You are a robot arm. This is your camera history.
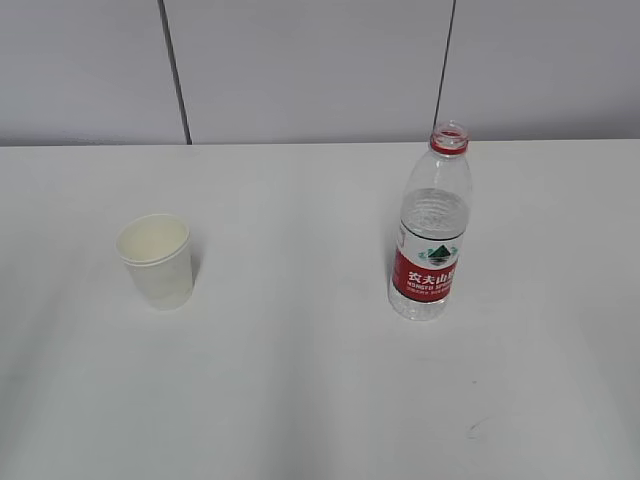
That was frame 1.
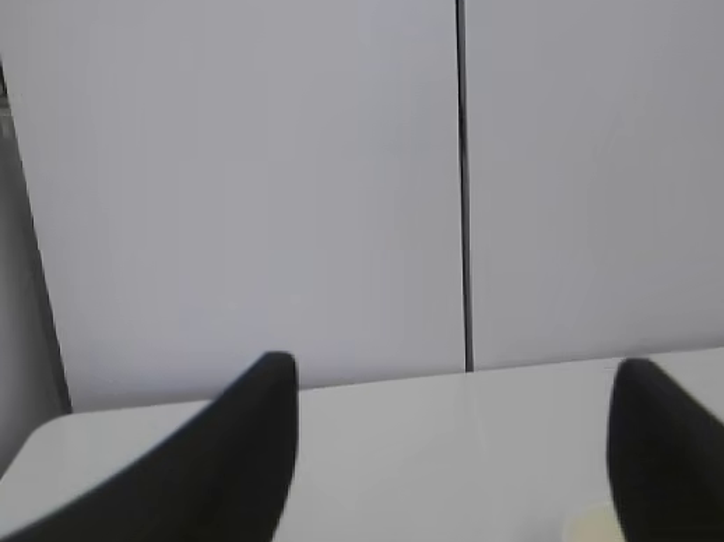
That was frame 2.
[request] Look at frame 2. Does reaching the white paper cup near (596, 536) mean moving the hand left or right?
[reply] right
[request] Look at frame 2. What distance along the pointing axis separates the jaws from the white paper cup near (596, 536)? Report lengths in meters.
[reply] 0.178
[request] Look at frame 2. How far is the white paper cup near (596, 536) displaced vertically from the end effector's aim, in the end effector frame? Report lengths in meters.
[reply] down 0.222
